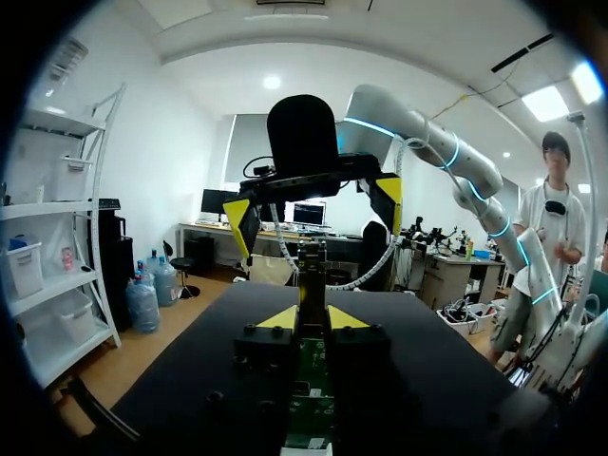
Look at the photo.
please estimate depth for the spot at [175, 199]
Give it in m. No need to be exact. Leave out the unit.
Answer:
2.12
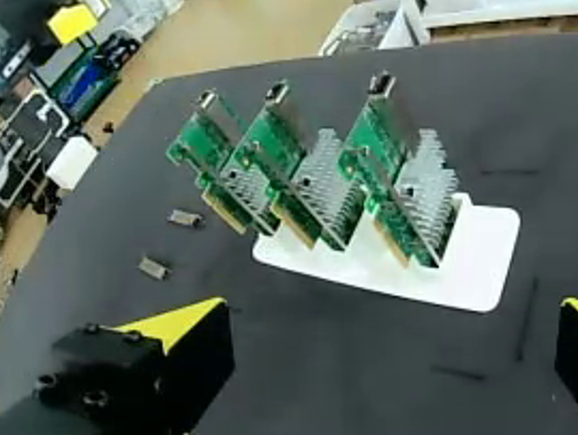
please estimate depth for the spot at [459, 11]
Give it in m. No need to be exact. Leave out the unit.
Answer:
1.45
